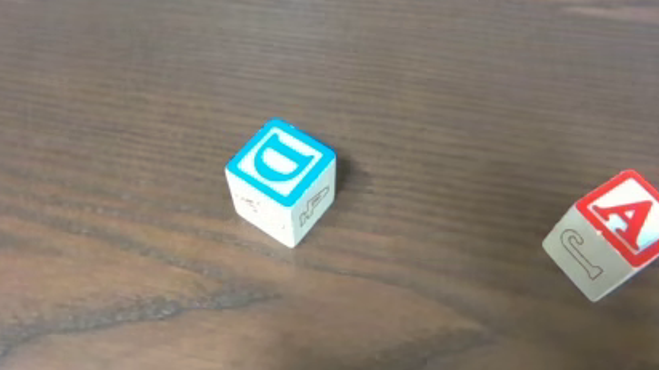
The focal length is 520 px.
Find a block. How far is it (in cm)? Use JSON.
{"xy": [621, 226], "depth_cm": 17.2}
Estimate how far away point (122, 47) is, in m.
0.247
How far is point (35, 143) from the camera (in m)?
0.223
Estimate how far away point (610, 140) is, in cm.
22.1
